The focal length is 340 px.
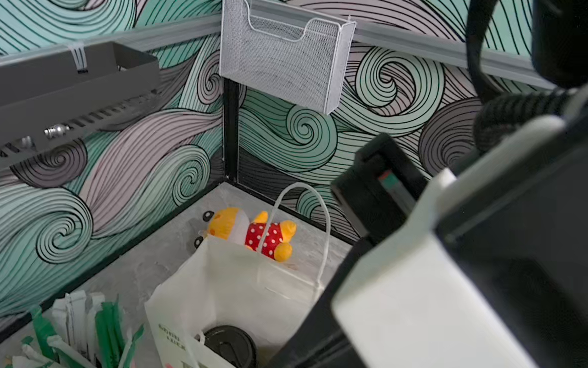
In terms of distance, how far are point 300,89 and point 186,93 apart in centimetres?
27.5

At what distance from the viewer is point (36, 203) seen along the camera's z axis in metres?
0.55

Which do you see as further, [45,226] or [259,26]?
[259,26]

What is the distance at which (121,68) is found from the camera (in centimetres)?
55.7

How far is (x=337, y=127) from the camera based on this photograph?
800 millimetres

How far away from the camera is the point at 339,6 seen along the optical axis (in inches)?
27.32

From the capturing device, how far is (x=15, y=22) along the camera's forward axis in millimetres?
451

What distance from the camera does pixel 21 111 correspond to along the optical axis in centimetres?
35.0

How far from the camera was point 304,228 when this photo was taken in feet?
2.73

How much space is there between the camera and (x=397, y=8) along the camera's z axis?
64.7cm

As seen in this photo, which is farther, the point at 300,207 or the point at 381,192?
the point at 300,207

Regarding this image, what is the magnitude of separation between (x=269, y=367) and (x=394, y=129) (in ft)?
2.18

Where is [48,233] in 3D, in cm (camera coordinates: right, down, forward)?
(-45.8, 8.6, 58.1)

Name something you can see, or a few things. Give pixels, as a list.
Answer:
- lidded coffee cup (230, 348)

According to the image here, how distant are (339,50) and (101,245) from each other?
2.013ft

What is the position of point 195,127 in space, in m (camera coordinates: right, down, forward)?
(-0.252, -0.129, 0.844)

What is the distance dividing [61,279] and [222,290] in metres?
0.42

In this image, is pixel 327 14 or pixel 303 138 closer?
pixel 327 14
